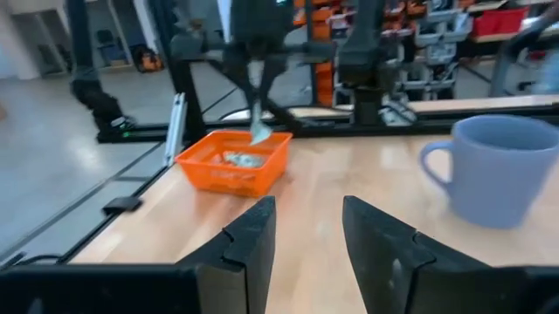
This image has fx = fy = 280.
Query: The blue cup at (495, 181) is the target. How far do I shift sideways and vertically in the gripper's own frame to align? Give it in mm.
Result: Right: 194 mm; down: 59 mm.
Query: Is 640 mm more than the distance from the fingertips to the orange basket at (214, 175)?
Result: Yes.
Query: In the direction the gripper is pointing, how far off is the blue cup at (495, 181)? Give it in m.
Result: About 0.148 m.
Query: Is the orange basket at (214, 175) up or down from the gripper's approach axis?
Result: Down.
